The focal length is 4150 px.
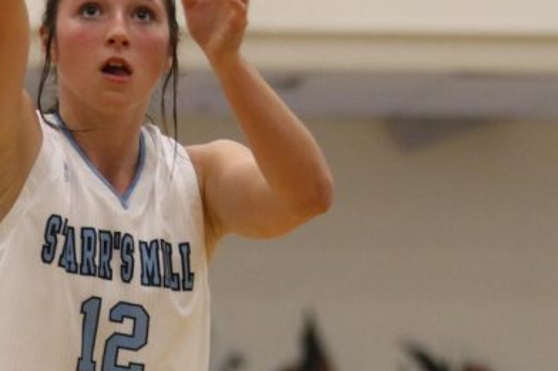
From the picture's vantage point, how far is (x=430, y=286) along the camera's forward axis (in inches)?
942

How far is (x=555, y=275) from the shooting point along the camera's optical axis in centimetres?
2407

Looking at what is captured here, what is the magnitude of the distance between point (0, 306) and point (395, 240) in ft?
57.6

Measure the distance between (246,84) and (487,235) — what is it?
1759 cm

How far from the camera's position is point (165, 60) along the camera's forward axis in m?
6.65

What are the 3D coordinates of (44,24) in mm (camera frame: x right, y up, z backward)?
(-385, 265, -6826)

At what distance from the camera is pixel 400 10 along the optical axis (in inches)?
769

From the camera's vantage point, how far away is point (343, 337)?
23.8 meters

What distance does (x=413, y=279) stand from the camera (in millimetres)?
23907

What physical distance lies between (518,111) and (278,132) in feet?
56.3

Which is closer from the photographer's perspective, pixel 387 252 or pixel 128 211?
pixel 128 211

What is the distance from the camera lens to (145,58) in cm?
653

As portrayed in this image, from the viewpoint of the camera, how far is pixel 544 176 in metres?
24.2

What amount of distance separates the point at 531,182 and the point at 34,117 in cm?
1775

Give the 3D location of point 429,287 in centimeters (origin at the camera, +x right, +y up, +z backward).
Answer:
(86, -59, -2393)

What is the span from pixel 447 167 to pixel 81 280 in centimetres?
1772

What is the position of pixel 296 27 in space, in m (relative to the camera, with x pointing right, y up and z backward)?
(0.08, 0.74, -19.35)

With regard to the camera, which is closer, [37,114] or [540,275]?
[37,114]

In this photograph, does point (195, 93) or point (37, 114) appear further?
point (195, 93)

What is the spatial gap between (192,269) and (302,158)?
26cm

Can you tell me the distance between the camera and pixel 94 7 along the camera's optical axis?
656 centimetres
